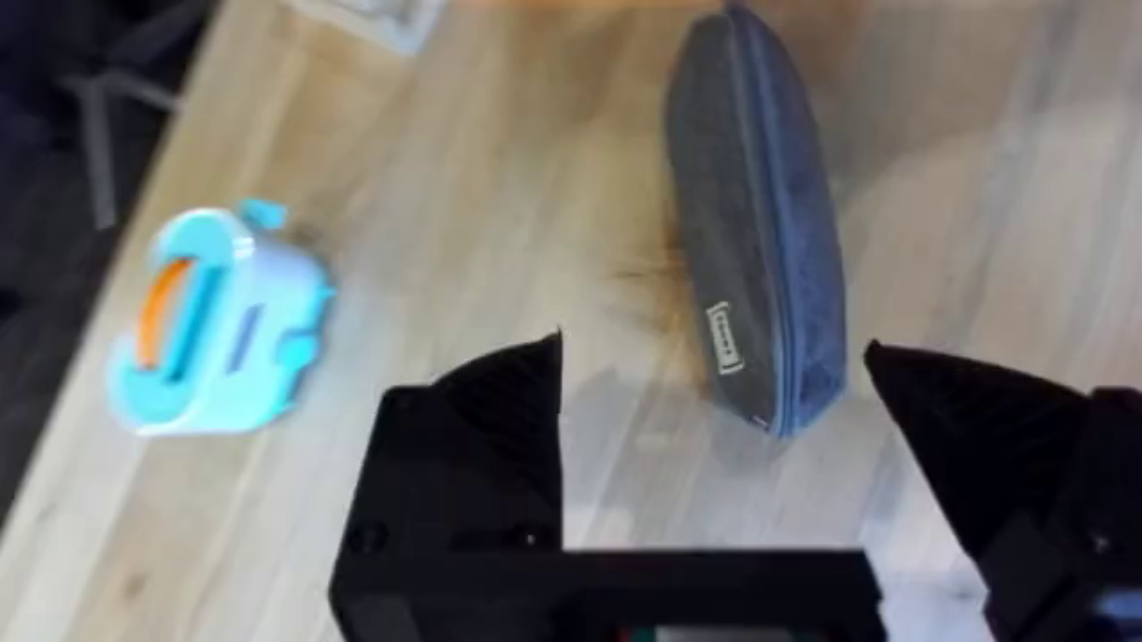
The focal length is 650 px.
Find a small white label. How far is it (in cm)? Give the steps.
Pixel: (732, 364)
Opposite edges: (718, 304), (731, 371)
Apparent size = √((731 − 718)² + (371 − 304)²) = 68 px
Real size ≈ 3.7 cm
Depth = focal length × real size / apparent size = 650 × 3.7 / 68 = 35.4 cm
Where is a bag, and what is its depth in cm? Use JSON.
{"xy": [755, 204], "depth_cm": 31.2}
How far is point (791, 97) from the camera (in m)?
0.317
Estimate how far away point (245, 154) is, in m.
0.480
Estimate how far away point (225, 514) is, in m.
0.449
